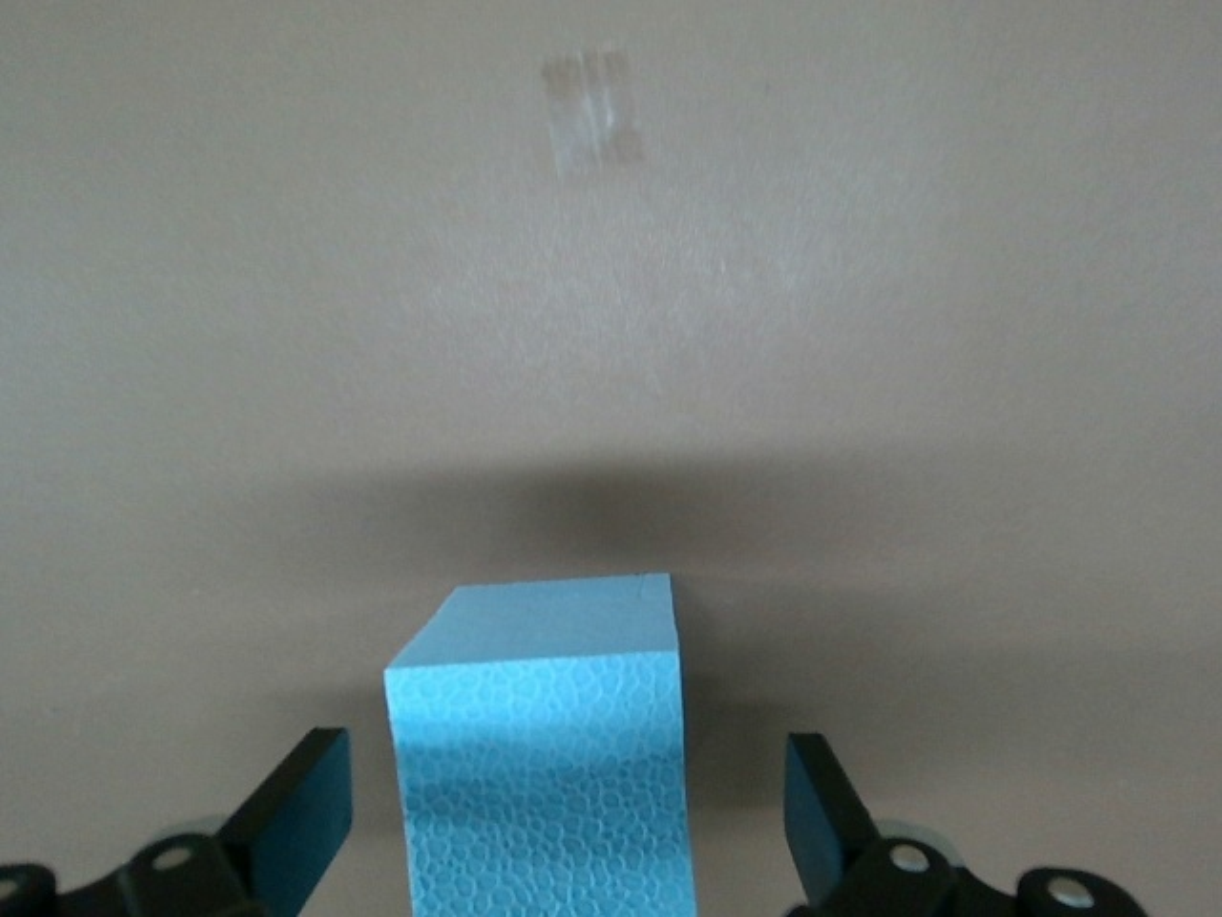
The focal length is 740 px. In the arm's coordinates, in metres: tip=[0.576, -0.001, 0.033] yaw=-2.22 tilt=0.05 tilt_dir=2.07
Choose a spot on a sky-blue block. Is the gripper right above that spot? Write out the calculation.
Sky-blue block: pixel (537, 698)
Where the gripper would land: (570, 746)
Error right in the image ~ -0.003 m
Error up in the image ~ 0.023 m
Image right, in the arm's axes = (cos(yaw), sin(yaw)) = (cos(-2.22), sin(-2.22)) = (-0.605, -0.797)
Image up, in the arm's axes = (-sin(yaw), cos(yaw)) = (0.797, -0.605)
Move = error right * image right + error up * image up = -0.003 * (-0.605, -0.797) + 0.023 * (0.797, -0.605) = (0.020, -0.012) m
New position = tip + move = (0.576, -0.001) + (0.020, -0.012) = (0.596, -0.013) m
Length of the move = sqrt(0.020**2 + (-0.012)**2) = 0.023 m
Lined up (within 0.02 m)? 0.023 >= 0.02, so no
